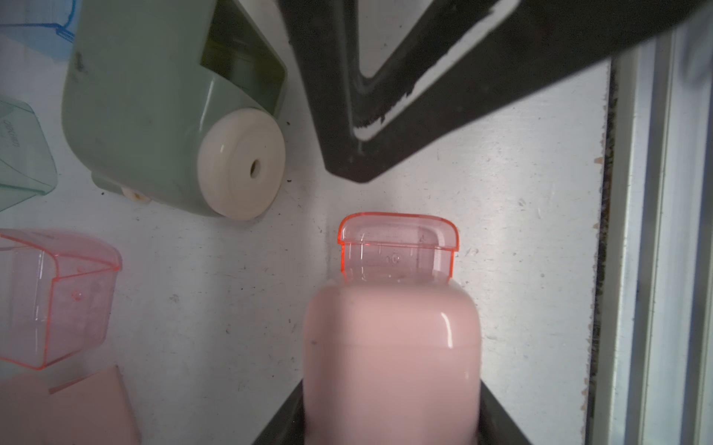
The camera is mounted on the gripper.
> Report the depth value at the pink pencil sharpener seen at x=392, y=347. Measure in centimetres. Tell me briefly.
Approximately 6.9 cm.
> in gripper frame, up/down to the pink pencil sharpener seen at x=392, y=347? Measure in centimetres. Tell me briefly.
3.2 cm up in the wrist view.
> How far do the fingertips need to slide left or right to match up with the pink pencil sharpener seen at x=392, y=347? Measure in centimetres. Tell me briefly.
Something like 0.4 cm to the right.
